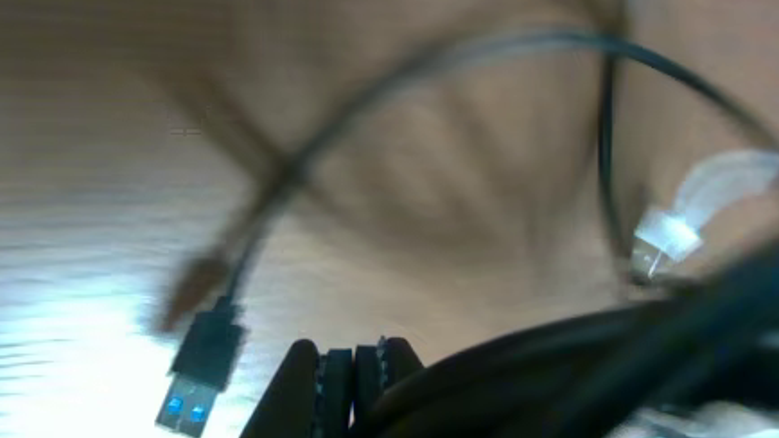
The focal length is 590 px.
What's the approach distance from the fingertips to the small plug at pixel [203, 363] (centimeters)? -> 5.4 centimeters.
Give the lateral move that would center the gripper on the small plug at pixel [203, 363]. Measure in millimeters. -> Left: 40 millimeters.
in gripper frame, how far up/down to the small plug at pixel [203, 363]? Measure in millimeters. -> Down: 54 millimeters.
